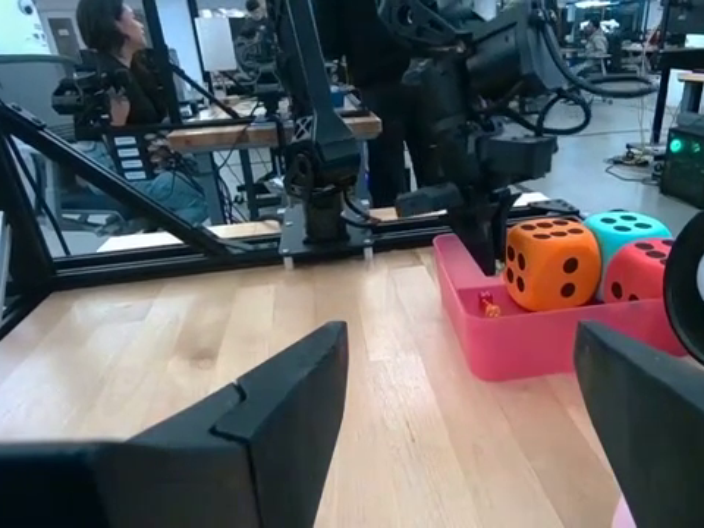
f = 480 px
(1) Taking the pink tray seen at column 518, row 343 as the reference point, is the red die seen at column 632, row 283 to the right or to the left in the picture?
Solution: right
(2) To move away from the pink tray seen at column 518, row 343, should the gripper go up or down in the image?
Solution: up
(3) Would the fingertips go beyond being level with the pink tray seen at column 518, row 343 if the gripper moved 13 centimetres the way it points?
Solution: nope
